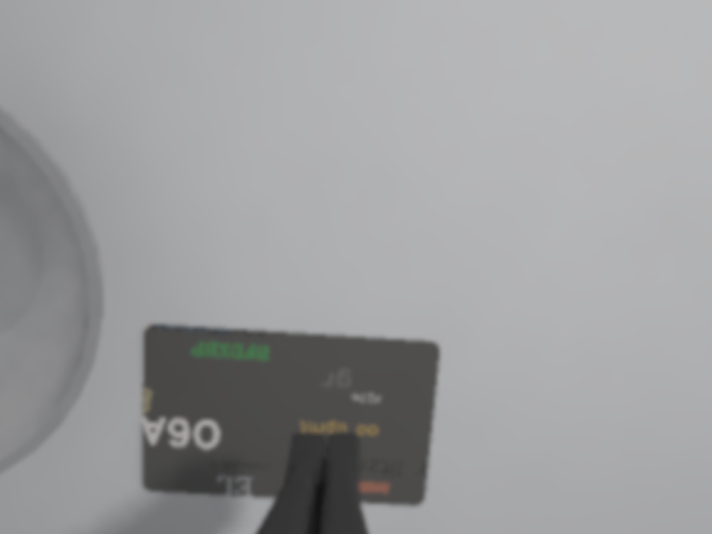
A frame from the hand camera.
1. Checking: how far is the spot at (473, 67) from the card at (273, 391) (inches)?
approx. 4 inches
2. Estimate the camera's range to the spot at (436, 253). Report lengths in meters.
approx. 0.21 meters
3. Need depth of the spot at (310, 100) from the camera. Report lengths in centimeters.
approx. 20 centimeters
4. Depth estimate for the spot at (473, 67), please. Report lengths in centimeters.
approx. 20 centimeters
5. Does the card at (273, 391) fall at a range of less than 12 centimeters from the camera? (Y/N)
N
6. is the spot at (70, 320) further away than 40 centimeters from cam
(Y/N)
N
